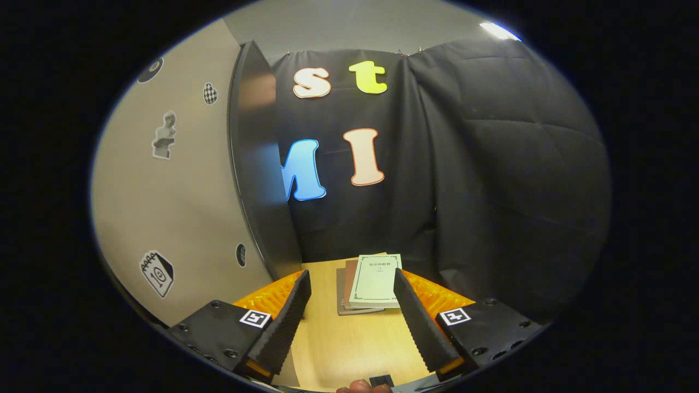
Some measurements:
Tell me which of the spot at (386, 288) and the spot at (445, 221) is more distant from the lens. the spot at (445, 221)
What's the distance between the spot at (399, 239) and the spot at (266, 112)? about 867 millimeters
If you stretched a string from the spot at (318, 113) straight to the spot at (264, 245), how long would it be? about 684 millimeters
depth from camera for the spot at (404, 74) about 708 millimeters
